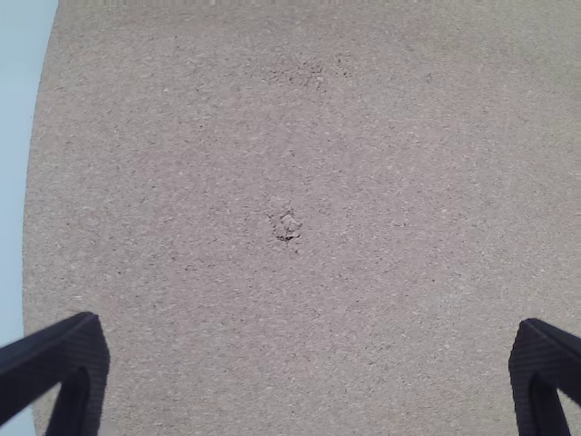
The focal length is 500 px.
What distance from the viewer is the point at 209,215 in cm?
20.7

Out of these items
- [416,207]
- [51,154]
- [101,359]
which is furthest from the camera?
[416,207]

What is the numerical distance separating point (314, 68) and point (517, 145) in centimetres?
11.5

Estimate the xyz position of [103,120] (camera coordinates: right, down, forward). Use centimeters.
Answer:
(-9.3, -4.7, 20.0)

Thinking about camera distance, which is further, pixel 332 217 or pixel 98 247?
pixel 332 217

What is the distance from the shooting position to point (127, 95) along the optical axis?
203mm

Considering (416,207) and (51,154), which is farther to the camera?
(416,207)

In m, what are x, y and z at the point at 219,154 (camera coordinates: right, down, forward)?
(-0.040, -0.031, 0.210)

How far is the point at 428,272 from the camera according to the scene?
22.7 cm

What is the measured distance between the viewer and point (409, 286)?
8.81 inches

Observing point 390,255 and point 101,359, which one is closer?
point 101,359

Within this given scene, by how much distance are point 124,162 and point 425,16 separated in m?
0.17

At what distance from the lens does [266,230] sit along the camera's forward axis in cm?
21.1

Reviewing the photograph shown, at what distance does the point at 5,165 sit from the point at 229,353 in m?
0.14

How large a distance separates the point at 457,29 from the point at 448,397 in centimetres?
19.2

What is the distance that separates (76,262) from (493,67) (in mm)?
232

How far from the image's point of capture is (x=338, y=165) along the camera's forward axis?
0.22 metres

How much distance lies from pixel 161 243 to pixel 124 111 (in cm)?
6.2

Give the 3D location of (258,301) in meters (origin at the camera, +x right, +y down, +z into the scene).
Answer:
(-0.023, 0.031, 0.208)

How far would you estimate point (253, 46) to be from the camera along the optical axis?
217 mm

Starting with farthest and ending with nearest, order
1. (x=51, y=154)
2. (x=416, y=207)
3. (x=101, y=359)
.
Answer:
(x=416, y=207)
(x=51, y=154)
(x=101, y=359)

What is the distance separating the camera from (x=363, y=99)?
0.744 ft

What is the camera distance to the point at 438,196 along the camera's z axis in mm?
231
